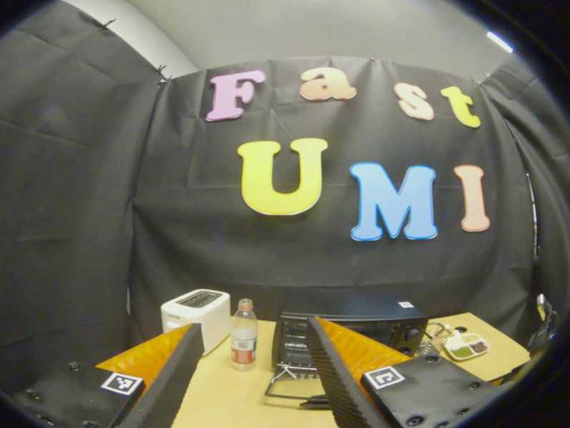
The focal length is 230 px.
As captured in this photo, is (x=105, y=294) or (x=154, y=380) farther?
(x=105, y=294)

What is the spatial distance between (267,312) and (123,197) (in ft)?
2.63

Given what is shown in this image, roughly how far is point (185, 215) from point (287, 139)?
537 mm

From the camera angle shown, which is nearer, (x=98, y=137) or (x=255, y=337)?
(x=255, y=337)

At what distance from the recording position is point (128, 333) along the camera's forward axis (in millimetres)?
715

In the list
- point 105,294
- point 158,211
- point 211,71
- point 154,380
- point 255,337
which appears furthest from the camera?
point 211,71

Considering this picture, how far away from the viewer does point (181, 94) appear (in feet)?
3.25

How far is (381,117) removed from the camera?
0.82m

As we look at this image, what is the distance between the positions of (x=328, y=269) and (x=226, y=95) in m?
1.00

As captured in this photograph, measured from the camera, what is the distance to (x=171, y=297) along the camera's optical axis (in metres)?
0.84

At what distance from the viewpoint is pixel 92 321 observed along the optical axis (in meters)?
0.53

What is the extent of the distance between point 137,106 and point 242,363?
4.290ft

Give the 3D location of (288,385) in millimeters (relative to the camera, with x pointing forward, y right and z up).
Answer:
(390, 31, -449)

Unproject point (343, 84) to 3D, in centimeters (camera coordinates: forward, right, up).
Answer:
(86.8, 29.5, 66.5)

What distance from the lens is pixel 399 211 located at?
77.9cm

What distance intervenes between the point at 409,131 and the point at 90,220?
132.2 cm

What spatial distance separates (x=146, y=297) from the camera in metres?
0.83

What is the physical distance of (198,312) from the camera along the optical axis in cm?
49.3

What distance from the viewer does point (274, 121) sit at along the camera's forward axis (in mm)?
890

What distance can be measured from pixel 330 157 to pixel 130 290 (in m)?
1.09

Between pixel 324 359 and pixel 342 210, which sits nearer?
pixel 324 359

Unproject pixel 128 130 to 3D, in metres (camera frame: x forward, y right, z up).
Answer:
(0.808, -0.705, 0.458)

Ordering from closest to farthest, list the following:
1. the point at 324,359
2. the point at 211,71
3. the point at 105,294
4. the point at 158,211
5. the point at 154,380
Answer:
the point at 154,380 → the point at 324,359 → the point at 105,294 → the point at 158,211 → the point at 211,71
